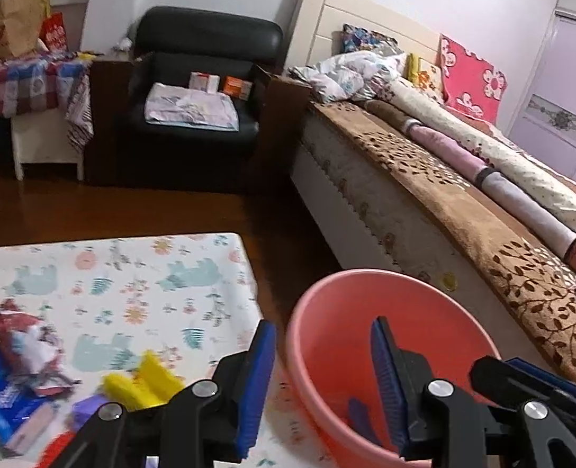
> Using depth, how far is pixel column 282, row 3 from the table at column 136, row 277? Report lengths in metres.
Close to 1.873m.
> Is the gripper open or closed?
Open
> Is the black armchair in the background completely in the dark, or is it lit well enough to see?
Lit well enough to see
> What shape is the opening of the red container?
Round
> Where along the depth axis is the table at column 136, row 277, counting from the camera? Report lengths in metres.
Around 0.300m.
> What distance separates pixel column 520, row 376 from the camera? Report lengths in metres.
I'd estimate 0.106m.
